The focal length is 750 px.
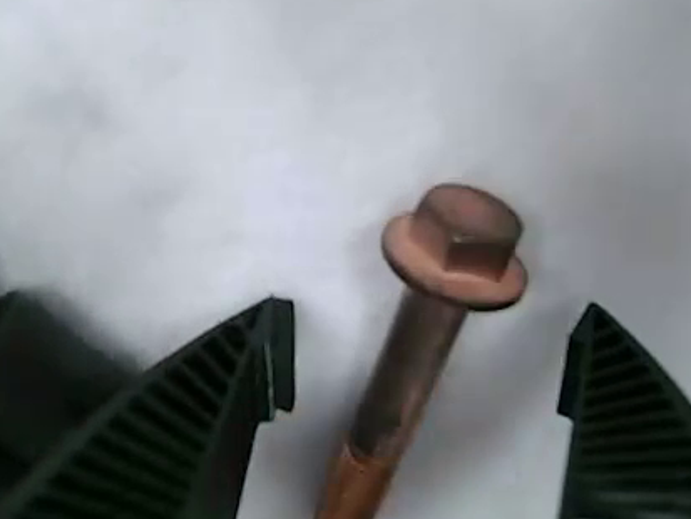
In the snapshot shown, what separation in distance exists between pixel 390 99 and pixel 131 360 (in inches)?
2.36

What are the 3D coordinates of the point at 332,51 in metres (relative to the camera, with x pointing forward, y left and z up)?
(0.103, 0.002, 0.029)

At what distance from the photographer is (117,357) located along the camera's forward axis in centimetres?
12.4

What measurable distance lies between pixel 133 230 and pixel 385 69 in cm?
4.5

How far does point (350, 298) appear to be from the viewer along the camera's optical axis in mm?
123

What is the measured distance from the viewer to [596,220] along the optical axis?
0.398ft

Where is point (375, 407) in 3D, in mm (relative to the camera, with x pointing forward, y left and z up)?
(122, -5, -23)

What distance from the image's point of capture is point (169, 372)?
4.31 inches

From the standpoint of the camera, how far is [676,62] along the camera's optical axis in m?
0.110

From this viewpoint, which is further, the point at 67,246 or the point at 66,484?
the point at 67,246

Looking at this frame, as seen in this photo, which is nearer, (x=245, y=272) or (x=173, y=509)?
(x=173, y=509)

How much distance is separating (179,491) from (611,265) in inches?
3.02

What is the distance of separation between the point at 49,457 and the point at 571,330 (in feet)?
0.277

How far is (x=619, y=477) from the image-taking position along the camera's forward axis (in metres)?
0.089

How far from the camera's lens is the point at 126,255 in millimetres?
115

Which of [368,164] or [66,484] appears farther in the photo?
[368,164]

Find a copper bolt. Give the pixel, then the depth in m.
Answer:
(415,374), 0.116 m

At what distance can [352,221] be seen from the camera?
0.117 metres
